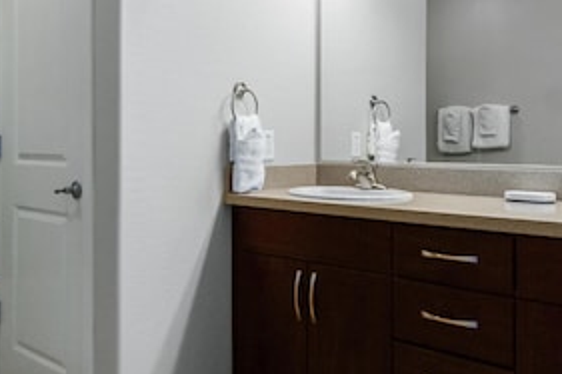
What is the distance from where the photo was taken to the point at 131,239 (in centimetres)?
198

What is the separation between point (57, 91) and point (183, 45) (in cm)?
54

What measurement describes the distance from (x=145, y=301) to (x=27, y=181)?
785mm

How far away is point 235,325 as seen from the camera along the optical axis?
2351mm

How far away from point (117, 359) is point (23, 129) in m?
1.05

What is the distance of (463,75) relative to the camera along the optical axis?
2.26 meters

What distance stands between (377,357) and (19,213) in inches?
61.2

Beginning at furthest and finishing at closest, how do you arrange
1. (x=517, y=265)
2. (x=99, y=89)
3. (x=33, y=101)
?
(x=33, y=101) > (x=99, y=89) > (x=517, y=265)

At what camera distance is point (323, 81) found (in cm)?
266

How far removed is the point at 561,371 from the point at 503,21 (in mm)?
1226

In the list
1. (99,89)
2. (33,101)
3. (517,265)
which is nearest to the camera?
(517,265)

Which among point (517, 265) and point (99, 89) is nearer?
point (517, 265)

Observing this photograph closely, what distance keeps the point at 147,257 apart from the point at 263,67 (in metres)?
0.89

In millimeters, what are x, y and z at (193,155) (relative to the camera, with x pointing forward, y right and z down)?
(2152, -322, -120)

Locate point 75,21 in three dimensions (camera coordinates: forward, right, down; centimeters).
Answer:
(209, -75, -60)

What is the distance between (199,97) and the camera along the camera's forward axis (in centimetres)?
215

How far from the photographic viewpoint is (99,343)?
206 cm

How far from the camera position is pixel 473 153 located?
228cm

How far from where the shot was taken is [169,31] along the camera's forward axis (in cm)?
203

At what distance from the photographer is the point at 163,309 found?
2.10m

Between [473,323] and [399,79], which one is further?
[399,79]

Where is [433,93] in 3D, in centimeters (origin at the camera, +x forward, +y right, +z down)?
(234, 59, -37)

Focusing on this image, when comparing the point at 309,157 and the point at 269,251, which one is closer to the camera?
the point at 269,251
